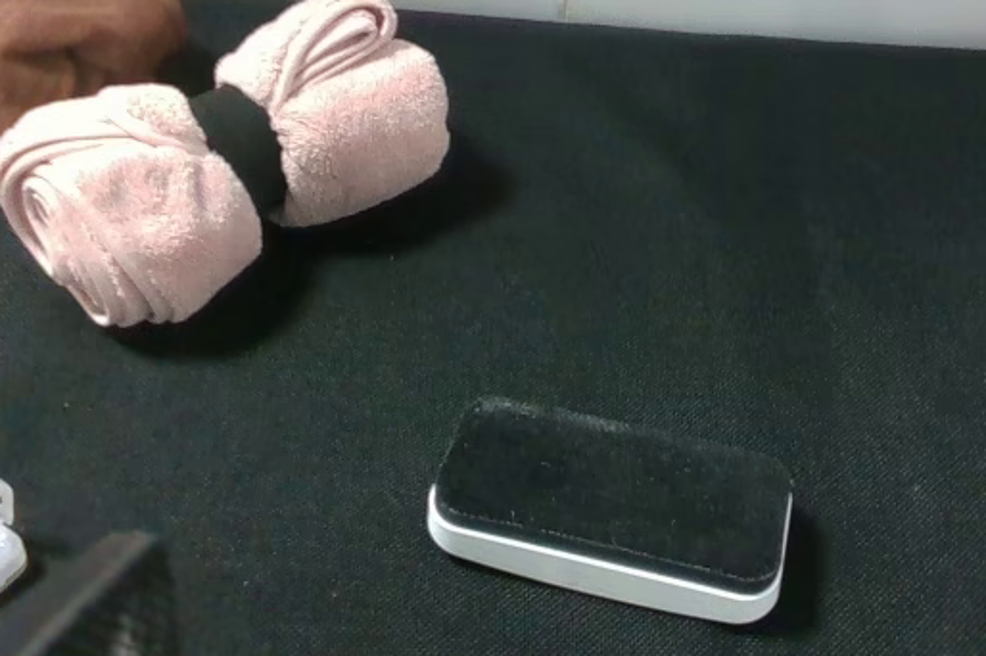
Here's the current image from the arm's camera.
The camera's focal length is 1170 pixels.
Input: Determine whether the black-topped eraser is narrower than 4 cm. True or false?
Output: false
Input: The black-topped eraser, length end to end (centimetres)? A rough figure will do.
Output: 12 cm
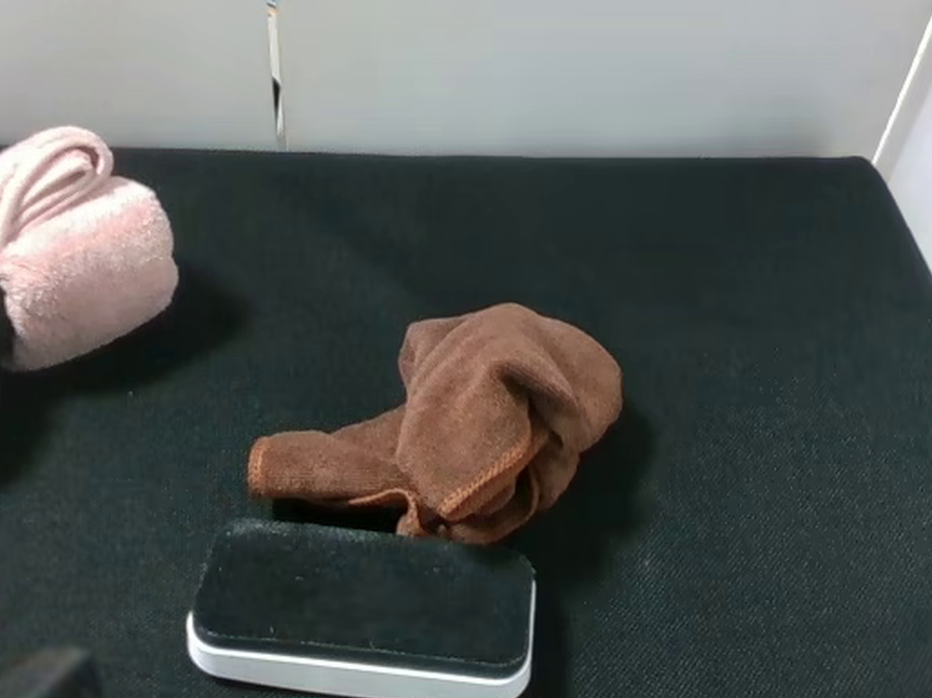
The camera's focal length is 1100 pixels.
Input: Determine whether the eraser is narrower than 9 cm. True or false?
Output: true
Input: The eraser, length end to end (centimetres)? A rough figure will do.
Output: 12 cm
